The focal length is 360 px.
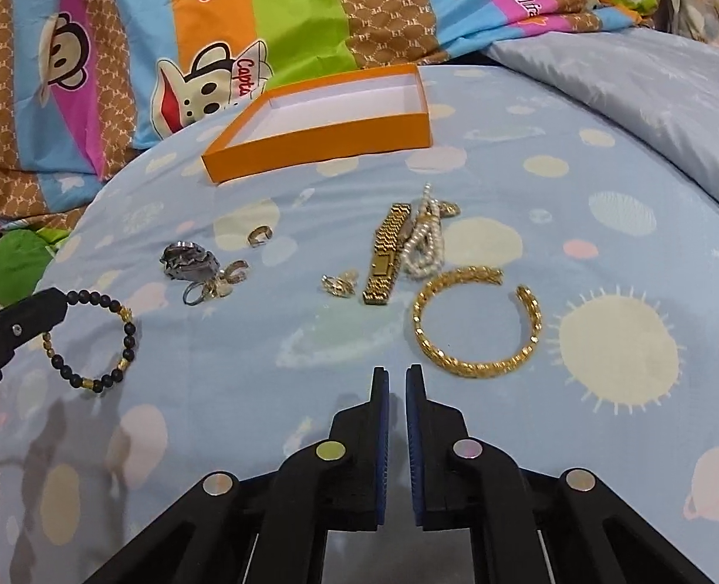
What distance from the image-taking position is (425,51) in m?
0.464

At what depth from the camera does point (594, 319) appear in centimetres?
14.4

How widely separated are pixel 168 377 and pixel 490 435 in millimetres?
164

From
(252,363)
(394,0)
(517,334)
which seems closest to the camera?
(517,334)

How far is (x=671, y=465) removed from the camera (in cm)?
9.0

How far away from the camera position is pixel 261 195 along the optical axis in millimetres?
279

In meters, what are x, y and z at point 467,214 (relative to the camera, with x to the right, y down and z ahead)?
(0.065, -0.047, 0.211)

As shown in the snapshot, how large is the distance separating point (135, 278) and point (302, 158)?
17.2cm

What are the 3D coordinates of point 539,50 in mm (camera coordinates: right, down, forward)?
(239, -337, 374)

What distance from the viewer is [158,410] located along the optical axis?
0.164 metres

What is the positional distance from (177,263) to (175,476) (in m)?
0.147

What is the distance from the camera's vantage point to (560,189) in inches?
8.30

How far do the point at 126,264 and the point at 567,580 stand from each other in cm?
33.6

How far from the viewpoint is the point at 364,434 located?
8.6 cm

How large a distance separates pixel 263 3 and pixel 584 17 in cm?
58.8

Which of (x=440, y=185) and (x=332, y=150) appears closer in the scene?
(x=440, y=185)

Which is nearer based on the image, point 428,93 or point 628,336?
point 628,336

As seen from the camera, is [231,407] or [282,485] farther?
[231,407]

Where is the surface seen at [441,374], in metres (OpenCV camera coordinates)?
(0.034, 0.035, 0.146)

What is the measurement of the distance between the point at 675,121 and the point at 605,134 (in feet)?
0.242

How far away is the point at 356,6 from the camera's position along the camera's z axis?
0.463m

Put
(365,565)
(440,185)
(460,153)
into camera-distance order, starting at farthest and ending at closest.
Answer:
1. (460,153)
2. (440,185)
3. (365,565)

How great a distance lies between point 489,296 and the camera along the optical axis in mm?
167
